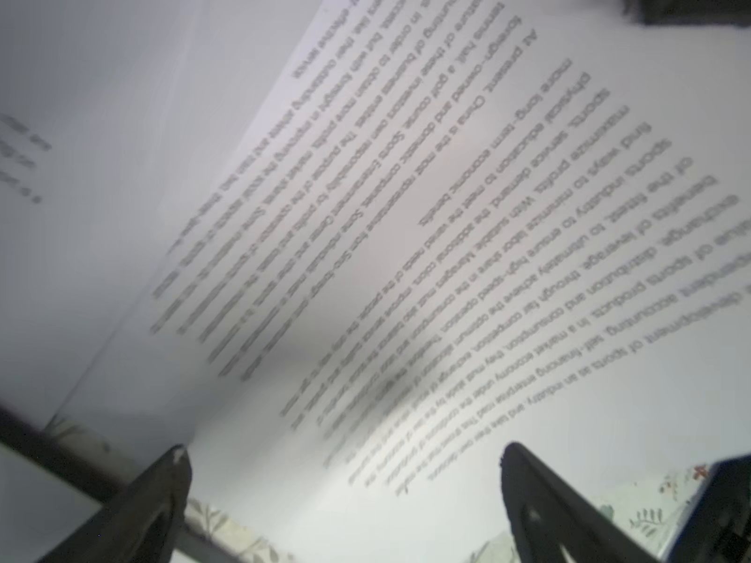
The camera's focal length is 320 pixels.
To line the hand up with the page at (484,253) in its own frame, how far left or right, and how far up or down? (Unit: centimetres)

Right 5.2 centimetres, up 4.5 centimetres

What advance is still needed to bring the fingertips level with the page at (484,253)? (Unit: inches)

1.8 inches

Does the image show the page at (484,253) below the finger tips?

No

